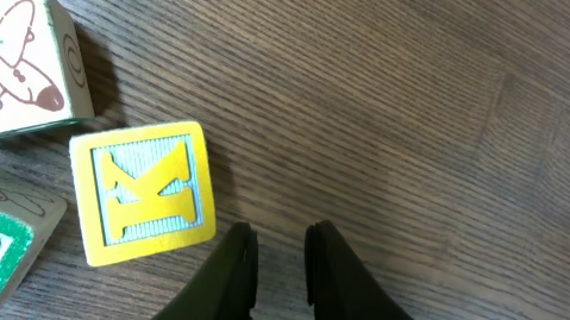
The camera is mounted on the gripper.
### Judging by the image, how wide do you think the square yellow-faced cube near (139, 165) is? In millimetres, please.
29

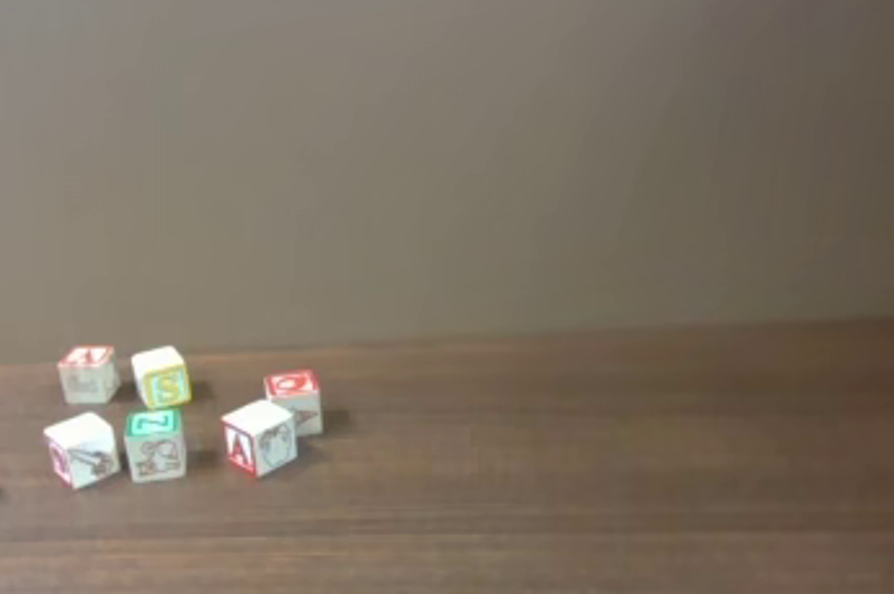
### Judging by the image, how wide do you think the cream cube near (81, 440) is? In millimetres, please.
37

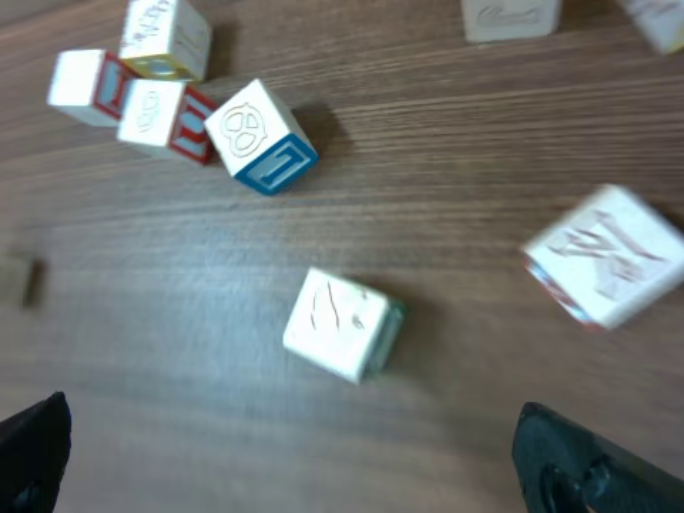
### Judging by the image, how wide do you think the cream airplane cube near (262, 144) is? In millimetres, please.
32

